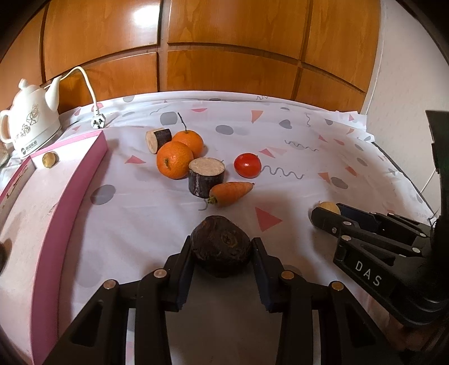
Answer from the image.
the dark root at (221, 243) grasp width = 38 mm.
